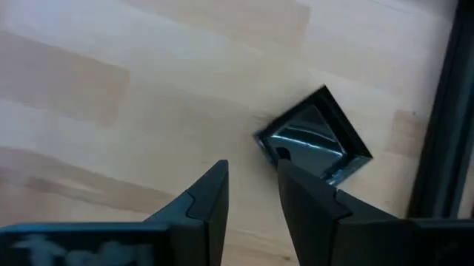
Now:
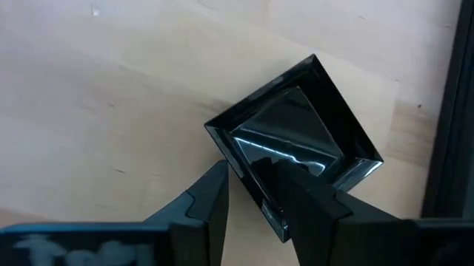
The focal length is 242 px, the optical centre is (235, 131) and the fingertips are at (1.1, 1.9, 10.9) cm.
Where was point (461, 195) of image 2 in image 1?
[440, 178]
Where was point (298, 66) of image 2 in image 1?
[313, 93]
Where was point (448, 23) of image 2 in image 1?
[440, 47]
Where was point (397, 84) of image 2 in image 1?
[397, 97]
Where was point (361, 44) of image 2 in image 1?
[369, 69]
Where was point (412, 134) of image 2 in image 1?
[408, 134]
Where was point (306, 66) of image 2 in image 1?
[318, 93]
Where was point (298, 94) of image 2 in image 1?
[314, 110]
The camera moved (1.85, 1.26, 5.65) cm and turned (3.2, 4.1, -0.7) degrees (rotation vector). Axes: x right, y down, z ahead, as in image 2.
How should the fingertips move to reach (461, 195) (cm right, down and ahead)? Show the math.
Same point in image 1: (440, 178)
Lens distortion: small
Without the rotation = (440, 178) rotated by (-3.2, -4.1, 0.7) degrees = (414, 191)
Disparity in x = 414 - 461 = -47 px
Pixels from centre = 414 - 235 = 179 px
Depth = (focal length * move right - pixels from centre * move ahead) / disparity = (242 * 1.85 - 179 * 5.65) / (-47) = (447.7 - 1011.35) / (-47) = -563.65 / (-47) = 12.0 cm
Right of the camera ≈ 11.4 cm
Down from the camera ≈ 3.3 cm
From the fingertips = (right, down, depth) - fingertips = (11.4, 3.3, 12.0) - (1.1, 1.9, 10.9) = (10.3, 1.4, 1.1) cm
Would closing now pinch that exact spot? no
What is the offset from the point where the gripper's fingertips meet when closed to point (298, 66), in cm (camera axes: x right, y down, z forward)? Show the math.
Same point in image 1: (313, 93)
Lens distortion: small
Without the rotation = (313, 93) rotated by (-3.2, -4.1, 0.7) degrees = (294, 108)
Disparity in y = 108 - 66 = 42 px
Pixels from centre = 108 - 131 = -23 px
Depth = (focal length * move down - pixels from centre * move ahead) / disparity = (242 * 1.26 - (-23) * 5.65) / 42 = (304.92 - (-129.95)) / 42 = 434.87 / 42 = 10.4 cm
Right of the camera = (x - centre x) * depth / focal length = (298 - 235) * 10.4 / 242 = 2.7 cm
Down from the camera = (y - centre y) * depth / focal length = (66 - 131) * 10.4 / 242 = -2.8 cm
From the fingertips = (right, down, depth) - fingertips = (2.7, -2.8, 10.4) - (1.1, 1.9, 10.9) = (1.6, -4.7, -0.5) cm
Would closing now pinch that exact spot? no
